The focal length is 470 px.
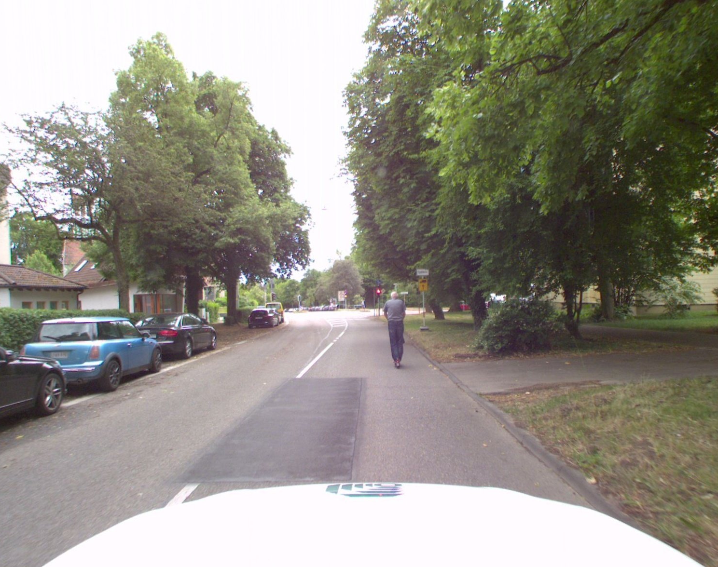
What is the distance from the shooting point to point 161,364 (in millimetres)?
11571

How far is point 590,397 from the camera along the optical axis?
6416mm

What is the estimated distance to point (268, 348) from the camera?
17.2 m

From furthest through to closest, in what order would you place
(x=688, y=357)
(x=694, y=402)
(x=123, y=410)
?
(x=688, y=357) → (x=123, y=410) → (x=694, y=402)

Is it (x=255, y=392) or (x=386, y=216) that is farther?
(x=386, y=216)

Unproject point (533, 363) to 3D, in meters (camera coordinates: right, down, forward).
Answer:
(4.06, 1.85, 10.83)

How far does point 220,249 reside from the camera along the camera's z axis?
21.9 meters

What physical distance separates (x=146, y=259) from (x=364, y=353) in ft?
41.4

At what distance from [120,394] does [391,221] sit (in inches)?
479

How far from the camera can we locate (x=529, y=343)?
12776mm

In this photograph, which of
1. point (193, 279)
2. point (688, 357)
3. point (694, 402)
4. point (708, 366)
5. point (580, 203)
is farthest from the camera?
point (193, 279)

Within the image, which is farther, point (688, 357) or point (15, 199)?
point (15, 199)

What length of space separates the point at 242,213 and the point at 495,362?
52.9 feet

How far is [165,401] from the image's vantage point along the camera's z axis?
787cm

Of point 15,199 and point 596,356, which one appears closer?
point 596,356

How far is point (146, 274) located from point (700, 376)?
2083 centimetres

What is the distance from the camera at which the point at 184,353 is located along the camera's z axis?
13960mm

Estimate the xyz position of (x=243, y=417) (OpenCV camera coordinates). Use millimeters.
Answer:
(-1632, 1863, 6499)

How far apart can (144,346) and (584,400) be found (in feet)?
29.3

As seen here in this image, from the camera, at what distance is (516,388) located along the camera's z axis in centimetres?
810

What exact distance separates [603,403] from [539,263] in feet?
25.0

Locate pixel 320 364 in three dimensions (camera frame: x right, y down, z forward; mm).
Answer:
(-1030, 2122, 12211)

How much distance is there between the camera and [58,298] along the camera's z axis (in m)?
25.3
